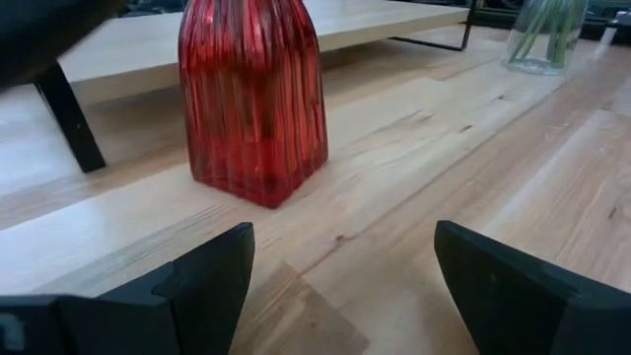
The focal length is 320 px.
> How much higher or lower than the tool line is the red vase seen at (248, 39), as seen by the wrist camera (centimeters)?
6.4 cm up
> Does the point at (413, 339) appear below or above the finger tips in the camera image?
below
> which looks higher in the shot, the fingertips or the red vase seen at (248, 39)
the red vase seen at (248, 39)
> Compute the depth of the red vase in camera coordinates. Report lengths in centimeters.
11.5 cm
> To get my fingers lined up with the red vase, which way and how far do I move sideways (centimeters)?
3.5 cm to the left
